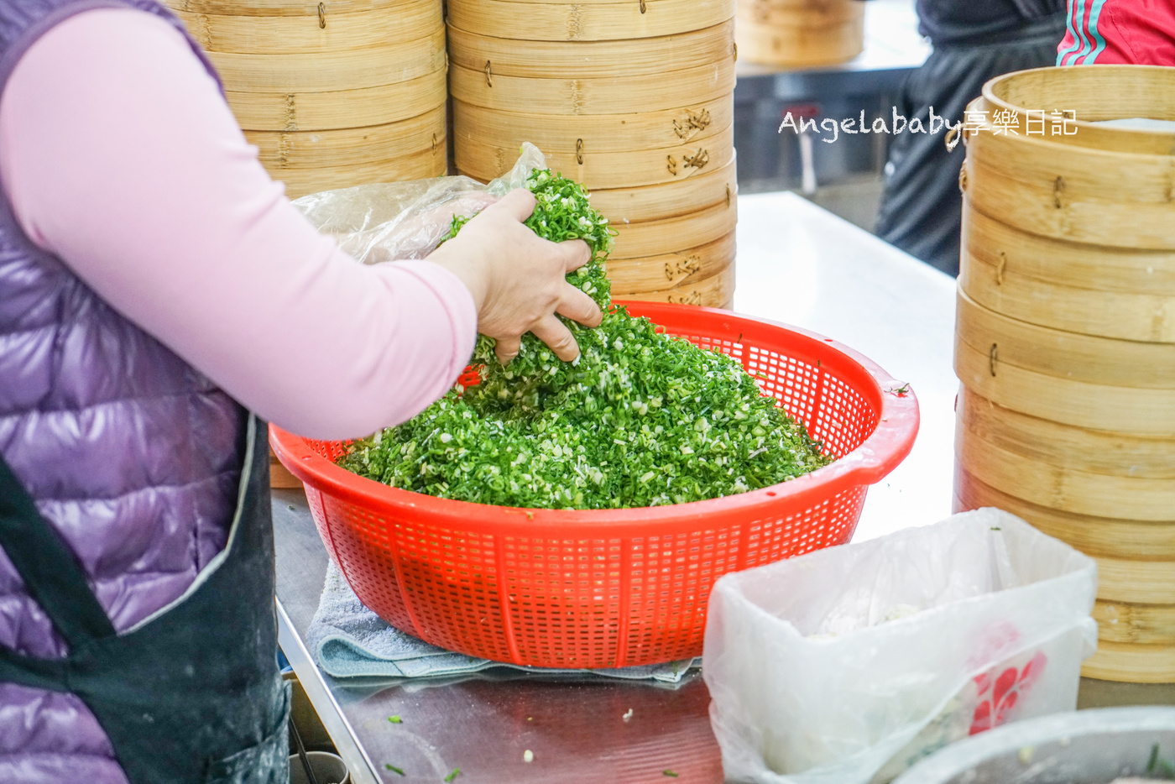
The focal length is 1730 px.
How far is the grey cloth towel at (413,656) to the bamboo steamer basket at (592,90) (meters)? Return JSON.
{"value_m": 0.6}
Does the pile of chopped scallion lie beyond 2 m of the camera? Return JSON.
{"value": false}
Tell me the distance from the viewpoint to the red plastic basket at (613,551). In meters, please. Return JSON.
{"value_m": 1.4}
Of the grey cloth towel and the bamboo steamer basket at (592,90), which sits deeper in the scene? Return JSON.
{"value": "bamboo steamer basket"}
